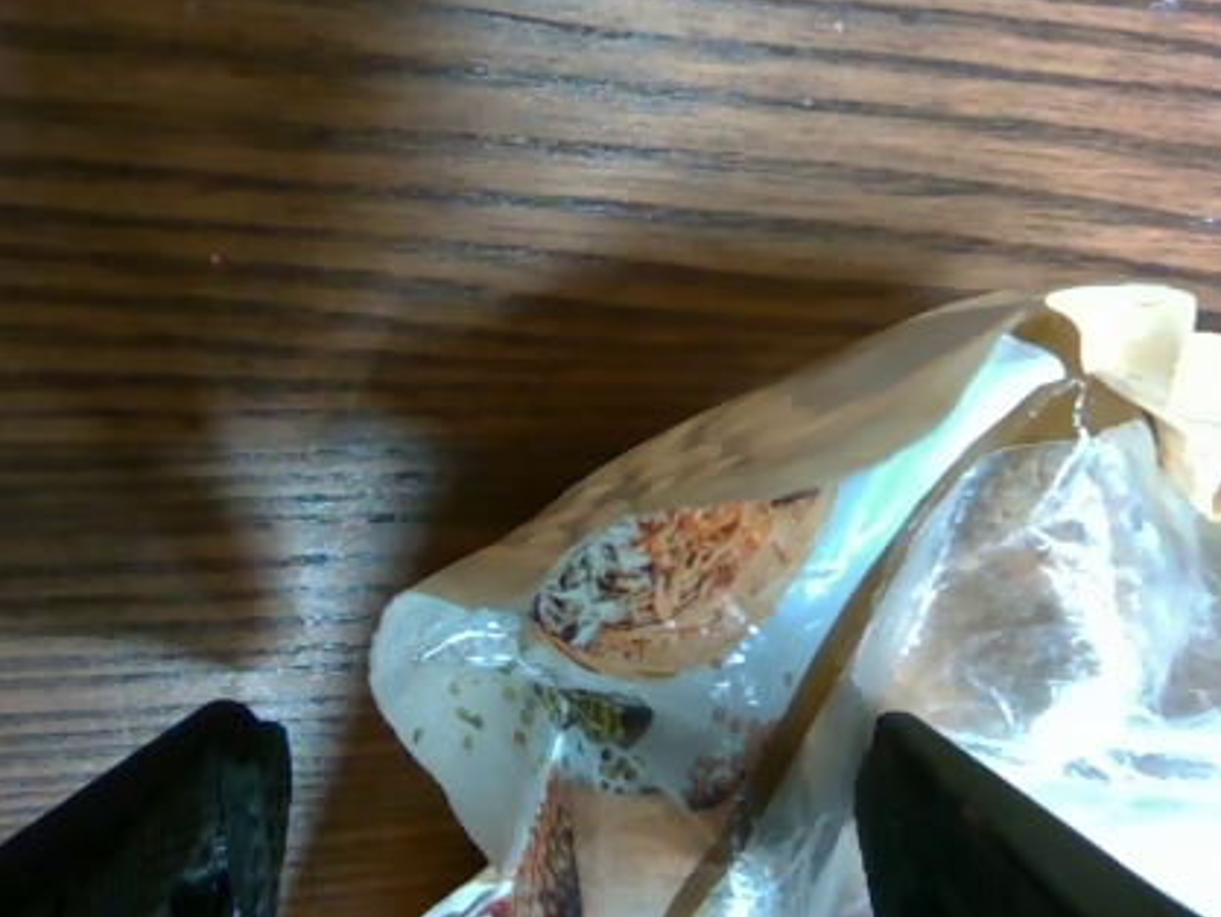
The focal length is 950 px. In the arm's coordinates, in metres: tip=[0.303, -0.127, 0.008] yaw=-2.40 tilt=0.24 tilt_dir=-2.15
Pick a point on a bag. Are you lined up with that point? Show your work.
Bag: pixel (690, 594)
Where the gripper would land: (552, 756)
Gap right in the picture ≈ 0.012 m
Gap up in the picture ≈ 0.022 m
Picture right, in the arm's axes = (cos(yaw), sin(yaw)) = (cos(-2.40), sin(-2.40)) = (-0.737, -0.675)
Picture up, in the arm's axes = (-sin(yaw), cos(yaw)) = (0.675, -0.737)
Move = gap right × picture right + gap up × picture up = 0.012 × (-0.737, -0.675) + 0.022 × (0.675, -0.737) = (0.006, -0.024) m
Goal = tip + move = (0.303, -0.127) + (0.006, -0.024) = (0.309, -0.151) m
Length of the move = √(0.006² + (-0.024)²) = 0.025 m
Lined up (within 0.02 m)? 0.025 ≥ 0.02, so no
